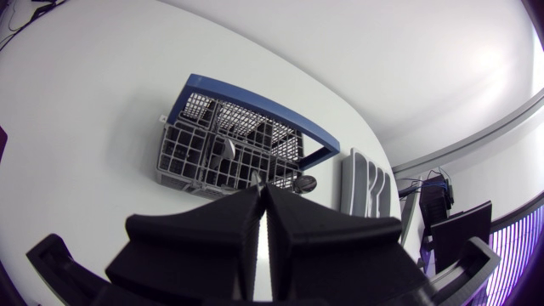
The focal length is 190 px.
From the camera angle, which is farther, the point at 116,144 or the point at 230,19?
the point at 230,19

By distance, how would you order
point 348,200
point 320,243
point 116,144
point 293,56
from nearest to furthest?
point 320,243
point 116,144
point 348,200
point 293,56

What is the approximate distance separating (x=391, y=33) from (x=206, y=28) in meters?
0.582

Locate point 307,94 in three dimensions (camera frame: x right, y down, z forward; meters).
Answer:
(0.143, -0.144, 0.612)

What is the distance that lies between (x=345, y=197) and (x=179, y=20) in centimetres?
70.3

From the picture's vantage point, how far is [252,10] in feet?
1.612

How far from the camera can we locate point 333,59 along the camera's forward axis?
1.991 ft

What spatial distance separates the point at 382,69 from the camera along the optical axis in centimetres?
58.5

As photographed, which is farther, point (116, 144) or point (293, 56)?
point (293, 56)

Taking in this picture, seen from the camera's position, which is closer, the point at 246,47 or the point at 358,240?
the point at 358,240

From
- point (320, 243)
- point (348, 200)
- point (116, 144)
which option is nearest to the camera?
point (320, 243)

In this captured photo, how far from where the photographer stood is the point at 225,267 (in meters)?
0.035

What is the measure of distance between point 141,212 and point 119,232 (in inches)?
2.30

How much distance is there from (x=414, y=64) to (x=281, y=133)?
0.621m

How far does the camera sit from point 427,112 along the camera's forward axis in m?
0.694

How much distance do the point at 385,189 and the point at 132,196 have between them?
800mm

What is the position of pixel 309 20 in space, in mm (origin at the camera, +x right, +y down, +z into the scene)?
(139, -358, 496)

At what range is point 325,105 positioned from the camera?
64.9 centimetres

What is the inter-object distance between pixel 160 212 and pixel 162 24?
1.571 feet

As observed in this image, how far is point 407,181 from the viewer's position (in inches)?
46.19

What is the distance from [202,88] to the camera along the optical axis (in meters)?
0.168

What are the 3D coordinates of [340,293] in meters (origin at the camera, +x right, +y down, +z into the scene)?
(0.015, 0.031, 0.027)

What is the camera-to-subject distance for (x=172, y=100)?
36.3 centimetres
